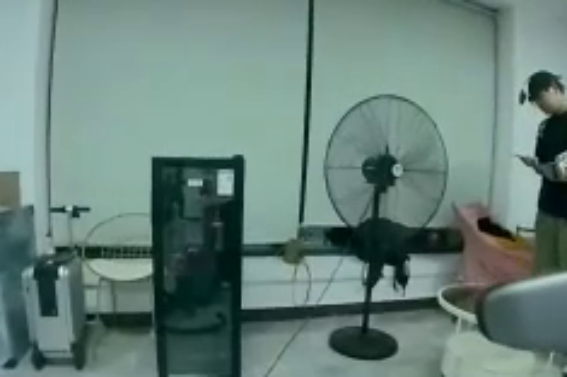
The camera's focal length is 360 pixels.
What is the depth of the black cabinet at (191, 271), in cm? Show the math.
Physical size ≈ 37.9 cm
Edge pixels: (153, 271), (240, 271)
Apparent size = 240 − 153 = 87 px
Depth = focal length × physical size ÷ apparent size = 360 × 37.9 ÷ 87 = 156.8 cm
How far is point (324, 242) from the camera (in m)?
2.752
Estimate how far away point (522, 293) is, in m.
0.123
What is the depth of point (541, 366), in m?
1.746
